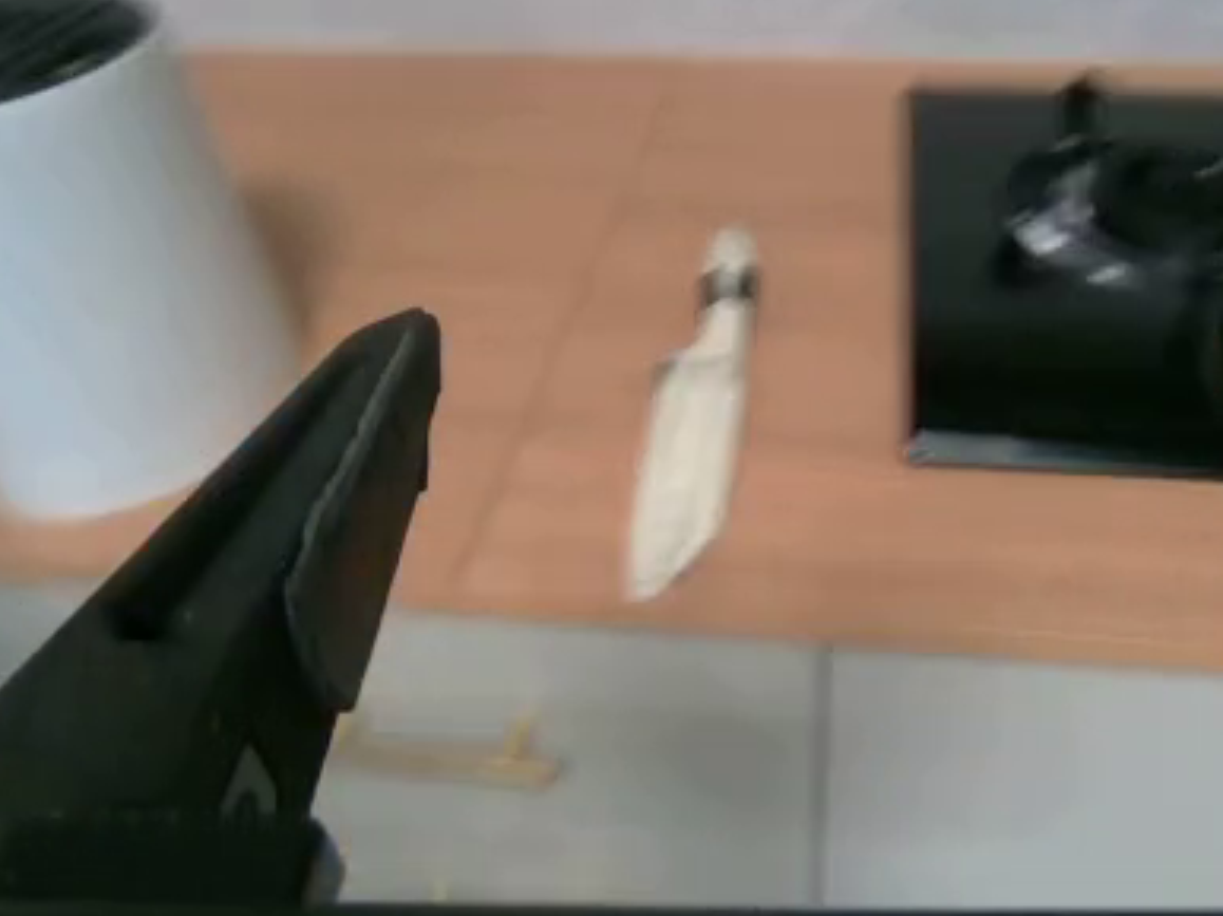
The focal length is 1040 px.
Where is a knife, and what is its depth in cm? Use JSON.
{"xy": [692, 416], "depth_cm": 49.2}
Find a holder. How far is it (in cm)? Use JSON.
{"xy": [30, 232], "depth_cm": 40.0}
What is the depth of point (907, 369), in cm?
53.2
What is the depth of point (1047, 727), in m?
0.39
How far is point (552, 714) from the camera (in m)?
0.40
